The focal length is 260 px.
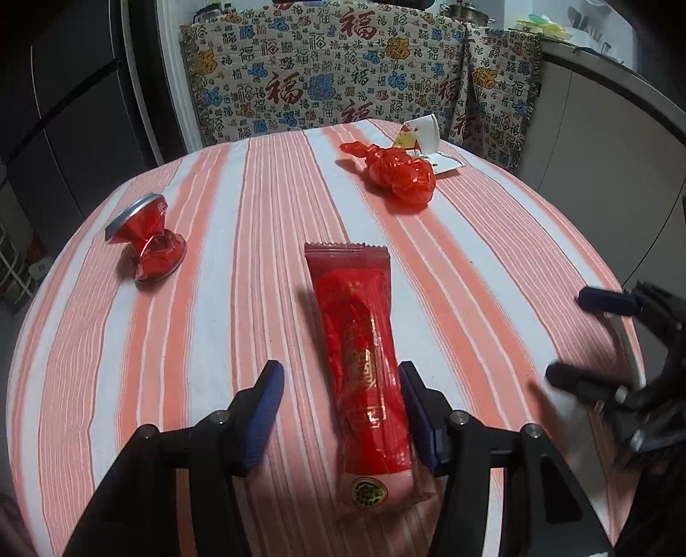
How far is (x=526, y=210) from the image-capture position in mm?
209

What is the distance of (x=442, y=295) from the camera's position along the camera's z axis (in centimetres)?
15.1

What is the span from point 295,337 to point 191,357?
0.203 feet

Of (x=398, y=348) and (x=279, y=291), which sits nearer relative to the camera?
(x=398, y=348)

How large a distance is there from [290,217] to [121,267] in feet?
0.531

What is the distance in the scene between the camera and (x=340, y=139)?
1.010 ft

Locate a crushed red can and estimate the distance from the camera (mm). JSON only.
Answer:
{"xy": [150, 244], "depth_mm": 143}

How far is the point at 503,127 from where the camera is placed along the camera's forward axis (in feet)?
2.012

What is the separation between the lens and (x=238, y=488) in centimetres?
8.8

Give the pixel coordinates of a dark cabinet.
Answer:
(77,107)

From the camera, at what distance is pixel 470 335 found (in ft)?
0.439

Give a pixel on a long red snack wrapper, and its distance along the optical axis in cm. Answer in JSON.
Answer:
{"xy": [360, 343], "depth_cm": 10.1}

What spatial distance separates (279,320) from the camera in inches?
5.63

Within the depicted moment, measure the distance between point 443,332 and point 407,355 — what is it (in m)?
0.026

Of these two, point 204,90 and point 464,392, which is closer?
point 464,392

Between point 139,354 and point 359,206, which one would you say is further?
point 359,206

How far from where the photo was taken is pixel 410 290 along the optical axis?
6.05 inches

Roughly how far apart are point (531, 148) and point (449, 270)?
32.39 inches

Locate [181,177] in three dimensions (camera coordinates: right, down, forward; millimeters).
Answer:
(-202, -154, 272)

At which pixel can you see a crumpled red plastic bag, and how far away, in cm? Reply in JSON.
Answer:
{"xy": [399, 172], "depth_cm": 19.6}

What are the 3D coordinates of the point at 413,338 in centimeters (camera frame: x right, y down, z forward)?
(4.0, 2.3, 13.4)
